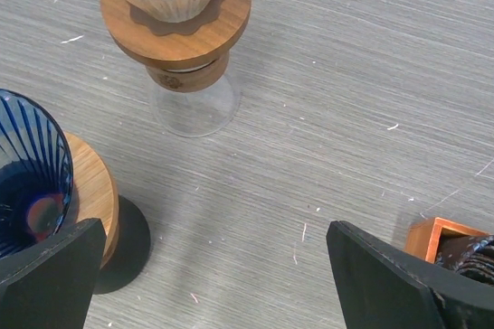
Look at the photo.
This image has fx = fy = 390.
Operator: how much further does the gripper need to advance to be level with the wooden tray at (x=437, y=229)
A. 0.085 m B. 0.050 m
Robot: A
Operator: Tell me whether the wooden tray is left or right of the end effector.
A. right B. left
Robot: A
